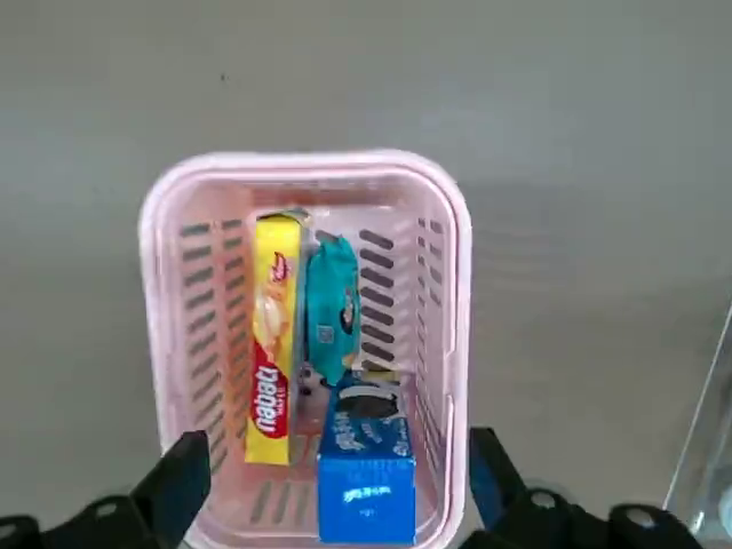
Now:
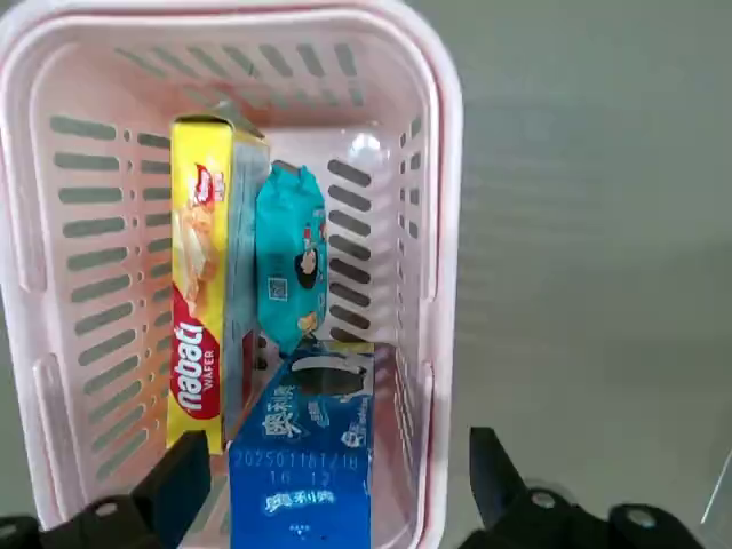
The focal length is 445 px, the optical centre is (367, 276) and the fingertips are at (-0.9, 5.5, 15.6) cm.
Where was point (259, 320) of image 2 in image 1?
[309, 358]
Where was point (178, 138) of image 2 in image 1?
[260, 233]
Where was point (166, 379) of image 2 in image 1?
[238, 406]
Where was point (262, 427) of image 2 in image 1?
[336, 444]
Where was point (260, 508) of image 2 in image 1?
[340, 499]
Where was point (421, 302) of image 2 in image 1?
[444, 353]
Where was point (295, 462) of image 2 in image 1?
[364, 467]
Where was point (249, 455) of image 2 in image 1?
[332, 463]
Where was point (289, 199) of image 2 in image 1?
[335, 267]
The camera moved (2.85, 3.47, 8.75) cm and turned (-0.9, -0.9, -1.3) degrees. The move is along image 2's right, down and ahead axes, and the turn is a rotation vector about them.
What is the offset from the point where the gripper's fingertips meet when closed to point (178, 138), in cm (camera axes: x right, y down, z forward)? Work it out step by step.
Match in image 1: (260, 233)
Lens distortion: small
Corrected for the turn = (260, 233) rotated by (0.9, 0.9, 1.3) degrees = (268, 224)
Disparity in x = 268 - 178 = 90 px
Pixels from centre = 268 - 367 = -99 px
Depth = (focal length * move right - pixels from centre * move ahead) / disparity = (445 * 2.85 - (-99) * 8.75) / 90 = (1268.25 - (-866.25)) / 90 = 2134.5 / 90 = 23.7 cm
Right of the camera = (x - centre x) * depth / focal length = (178 - 367) * 23.7 / 445 = -10.1 cm
Down from the camera = (y - centre y) * depth / focal length = (138 - 276) * 23.7 / 445 = -7.3 cm
From the fingertips = (right, down, depth) - fingertips = (-10.1, -7.3, 23.7) - (-0.9, 5.5, 15.6) = (-9.2, -12.8, 8.1) cm
Is that point where the fingertips would close? no
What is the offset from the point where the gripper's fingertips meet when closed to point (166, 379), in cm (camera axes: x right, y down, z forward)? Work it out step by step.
Match in image 1: (238, 406)
Lens distortion: small
Corrected for the turn = (238, 406) rotated by (0.9, 0.9, 1.3) degrees = (243, 395)
Disparity in x = 243 - 166 = 77 px
Pixels from centre = 243 - 367 = -124 px
Depth = (focal length * move right - pixels from centre * move ahead) / disparity = (445 * 2.85 - (-124) * 8.75) / 77 = (1268.25 - (-1085)) / 77 = 2353.25 / 77 = 30.6 cm
Right of the camera = (x - centre x) * depth / focal length = (166 - 367) * 30.6 / 445 = -13.8 cm
Down from the camera = (y - centre y) * depth / focal length = (379 - 276) * 30.6 / 445 = 7.1 cm
From the fingertips = (right, down, depth) - fingertips = (-13.8, 7.1, 30.6) - (-0.9, 5.5, 15.6) = (-12.9, 1.6, 15.0) cm
Is that point where the fingertips would close? no
